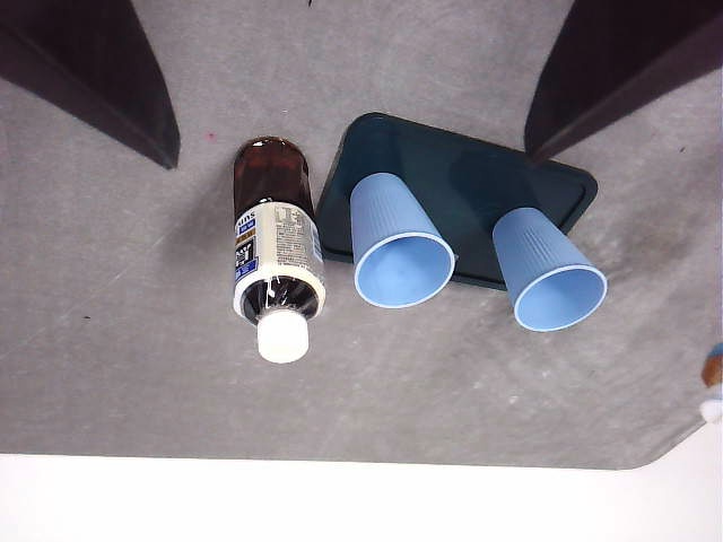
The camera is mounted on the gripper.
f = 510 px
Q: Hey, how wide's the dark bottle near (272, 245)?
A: 2.3 inches
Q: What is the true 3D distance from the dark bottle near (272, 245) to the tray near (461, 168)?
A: 8.9 inches
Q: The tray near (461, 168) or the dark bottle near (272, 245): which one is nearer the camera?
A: the dark bottle
